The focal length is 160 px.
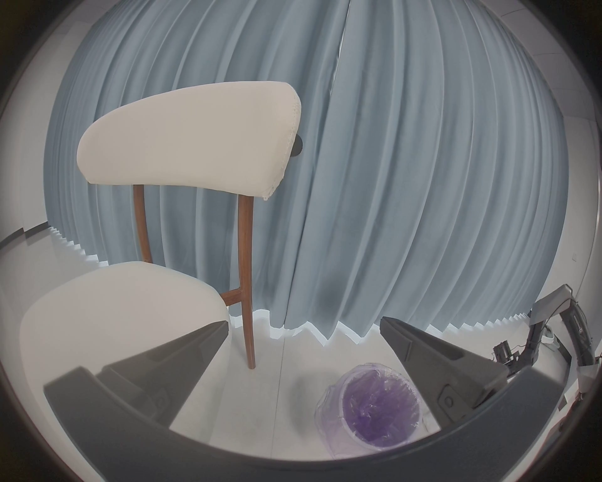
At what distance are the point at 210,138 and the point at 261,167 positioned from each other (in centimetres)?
12.4

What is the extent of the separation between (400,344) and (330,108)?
558mm

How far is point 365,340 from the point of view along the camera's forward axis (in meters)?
0.708

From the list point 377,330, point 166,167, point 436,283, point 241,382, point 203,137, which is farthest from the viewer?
point 377,330

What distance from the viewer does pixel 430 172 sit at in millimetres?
439

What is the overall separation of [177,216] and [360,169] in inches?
28.31

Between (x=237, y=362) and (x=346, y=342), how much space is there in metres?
0.498

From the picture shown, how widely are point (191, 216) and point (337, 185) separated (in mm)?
587

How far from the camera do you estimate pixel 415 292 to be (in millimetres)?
628

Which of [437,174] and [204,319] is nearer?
[204,319]

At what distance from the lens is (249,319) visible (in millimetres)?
390

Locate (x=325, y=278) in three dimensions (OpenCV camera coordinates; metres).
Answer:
(0.100, 0.155, 0.657)

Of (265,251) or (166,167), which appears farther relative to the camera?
(265,251)

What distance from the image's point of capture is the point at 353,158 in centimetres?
50.1

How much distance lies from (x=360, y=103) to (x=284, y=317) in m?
0.869

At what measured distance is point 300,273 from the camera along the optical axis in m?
0.578

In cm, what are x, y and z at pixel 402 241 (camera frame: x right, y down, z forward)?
(37.4, 0.2, 53.8)

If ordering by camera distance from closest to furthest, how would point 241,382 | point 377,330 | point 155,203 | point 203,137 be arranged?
point 203,137 < point 241,382 < point 155,203 < point 377,330

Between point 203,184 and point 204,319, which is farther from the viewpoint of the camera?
point 203,184

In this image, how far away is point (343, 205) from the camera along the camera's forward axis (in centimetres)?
56.2

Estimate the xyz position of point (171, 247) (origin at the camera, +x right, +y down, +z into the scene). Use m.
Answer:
(-0.556, 0.026, 0.581)

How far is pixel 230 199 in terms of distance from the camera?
557 millimetres

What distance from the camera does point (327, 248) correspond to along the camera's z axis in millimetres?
631
